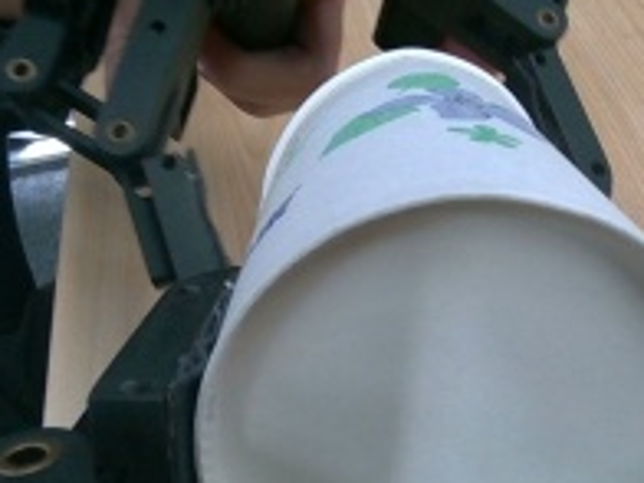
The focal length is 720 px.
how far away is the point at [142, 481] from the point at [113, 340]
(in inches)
9.6 in
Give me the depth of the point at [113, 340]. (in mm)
307 mm
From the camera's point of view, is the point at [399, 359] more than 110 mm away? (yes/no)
no
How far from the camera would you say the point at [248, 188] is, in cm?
35.4 cm
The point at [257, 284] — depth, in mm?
72 mm
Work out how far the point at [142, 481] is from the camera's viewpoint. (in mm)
74 mm
